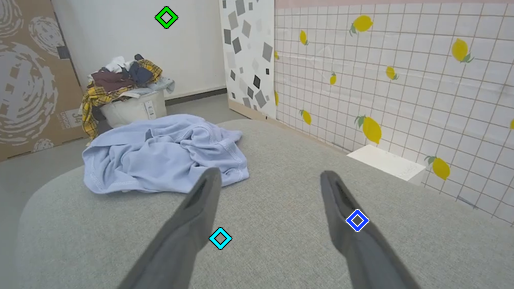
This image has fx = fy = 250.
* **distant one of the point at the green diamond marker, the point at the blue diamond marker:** point at the green diamond marker
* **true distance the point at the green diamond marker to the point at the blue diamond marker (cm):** 201.8
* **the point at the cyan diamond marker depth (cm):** 29.0
